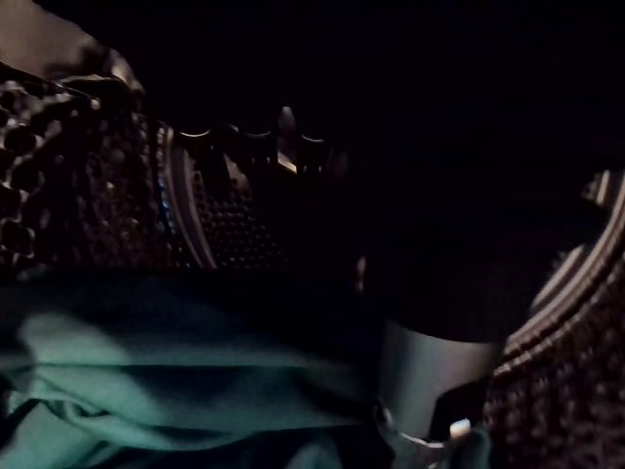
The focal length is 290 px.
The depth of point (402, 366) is 6.6 cm.
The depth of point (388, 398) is 7.1 cm.
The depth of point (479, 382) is 6.3 cm.
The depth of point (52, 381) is 9.1 cm.
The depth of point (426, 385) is 6.4 cm.
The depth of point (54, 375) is 9.1 cm.
